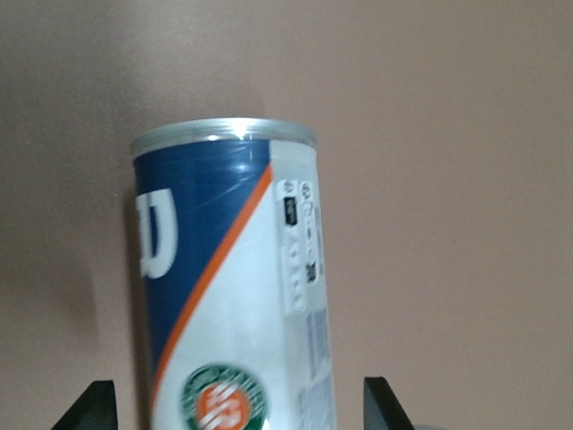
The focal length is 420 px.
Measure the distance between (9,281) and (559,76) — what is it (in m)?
0.36

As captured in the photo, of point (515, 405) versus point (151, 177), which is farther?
point (515, 405)

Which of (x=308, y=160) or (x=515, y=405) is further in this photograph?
(x=515, y=405)

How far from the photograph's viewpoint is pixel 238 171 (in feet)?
0.48

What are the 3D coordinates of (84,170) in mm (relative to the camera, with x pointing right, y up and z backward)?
(-92, 20, -188)

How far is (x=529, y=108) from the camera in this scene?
0.29 m

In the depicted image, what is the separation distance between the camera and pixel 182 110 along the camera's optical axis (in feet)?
0.68

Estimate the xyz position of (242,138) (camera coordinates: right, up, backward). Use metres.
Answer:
(-0.015, 0.027, -0.148)

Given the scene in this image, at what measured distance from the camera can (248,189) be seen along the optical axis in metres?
0.15

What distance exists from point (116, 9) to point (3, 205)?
0.10 metres

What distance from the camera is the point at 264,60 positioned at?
22.5 centimetres

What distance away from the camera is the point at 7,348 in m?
0.17

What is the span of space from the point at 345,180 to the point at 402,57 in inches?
3.39

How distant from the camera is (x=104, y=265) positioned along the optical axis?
0.19m

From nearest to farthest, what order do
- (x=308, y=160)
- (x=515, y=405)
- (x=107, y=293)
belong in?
1. (x=308, y=160)
2. (x=107, y=293)
3. (x=515, y=405)

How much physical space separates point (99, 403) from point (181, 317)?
37mm

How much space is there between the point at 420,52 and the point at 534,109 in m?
0.10

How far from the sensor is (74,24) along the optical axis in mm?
193

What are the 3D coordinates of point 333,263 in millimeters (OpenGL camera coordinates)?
(25, -26, -229)

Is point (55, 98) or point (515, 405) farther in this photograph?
point (515, 405)

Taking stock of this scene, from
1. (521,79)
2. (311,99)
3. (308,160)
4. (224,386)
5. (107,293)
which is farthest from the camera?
(521,79)

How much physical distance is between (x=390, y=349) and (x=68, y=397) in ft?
0.54

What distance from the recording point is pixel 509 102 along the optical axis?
0.29m
